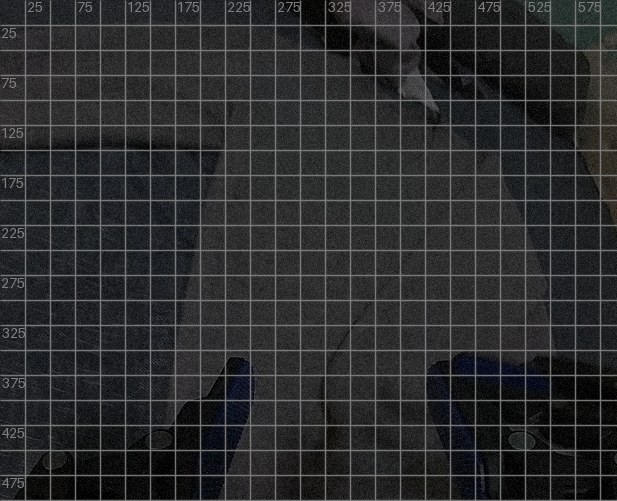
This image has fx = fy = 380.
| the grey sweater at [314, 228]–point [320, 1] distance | 40.4 centimeters |
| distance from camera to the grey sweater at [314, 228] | 28.6 centimeters |
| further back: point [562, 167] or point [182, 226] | point [562, 167] |
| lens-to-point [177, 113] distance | 26.7 centimeters |
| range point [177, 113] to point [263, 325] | 17.2 centimeters |
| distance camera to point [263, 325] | 22.6 centimeters |
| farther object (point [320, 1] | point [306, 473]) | point [320, 1] |
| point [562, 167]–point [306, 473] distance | 104.2 centimeters |
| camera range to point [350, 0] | 41.5 centimeters |
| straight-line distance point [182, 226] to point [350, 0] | 38.1 centimeters |
